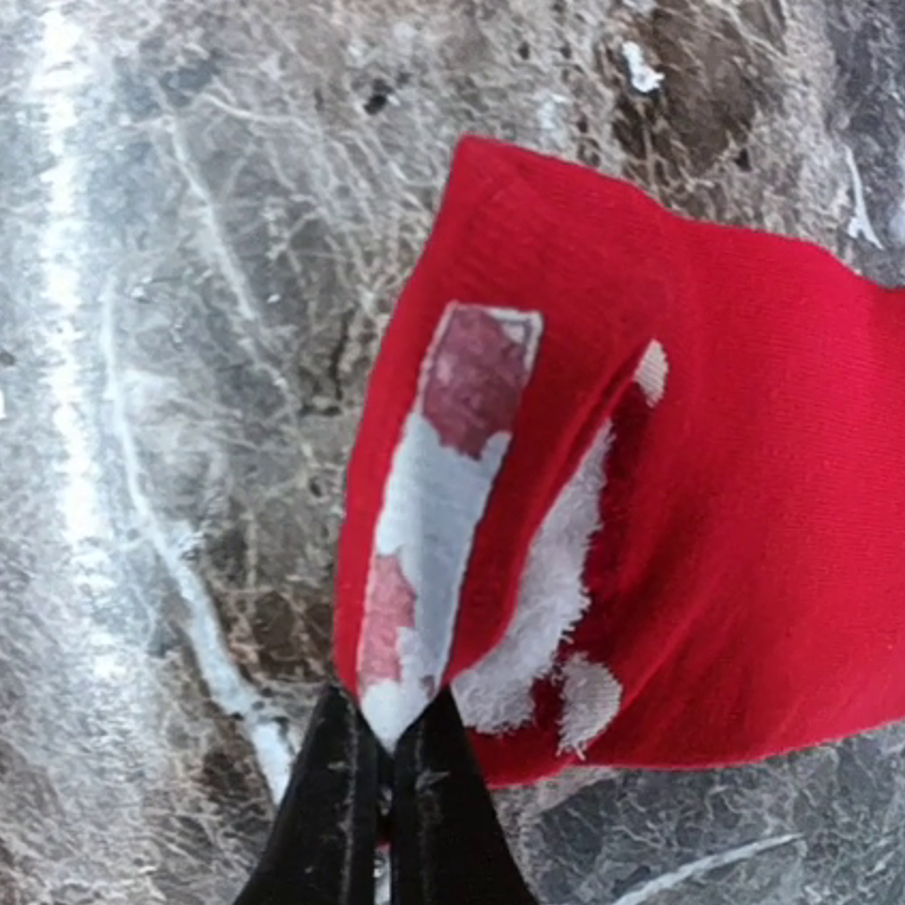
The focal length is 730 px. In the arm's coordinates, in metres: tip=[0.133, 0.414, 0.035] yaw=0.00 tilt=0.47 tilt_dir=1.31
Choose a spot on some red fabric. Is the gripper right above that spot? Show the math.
Red fabric: at (837, 550)
Where the gripper would land: (365, 637)
Gap right in the image ≈ 0.075 m
Gap up in the image ≈ 0.012 m
Image right, in the arm's axes = (cos(yaw), sin(yaw)) = (cos(0.00), sin(0.00)) = (1.000, 0.000)
Image up, in the arm's axes = (-sin(yaw), cos(yaw)) = (0.000, 1.000)
Move = gap right × image right + gap up × image up = 0.075 × (1.000, 0.000) + 0.012 × (0.000, 1.000) = (0.075, 0.012) m
Target = tip + move = (0.133, 0.414) + (0.075, 0.012) = (0.208, 0.426) m
Distance to move = √(0.075² + 0.012²) = 0.076 m
Lined up (within 0.02 m)? 0.076 ≥ 0.02, so no
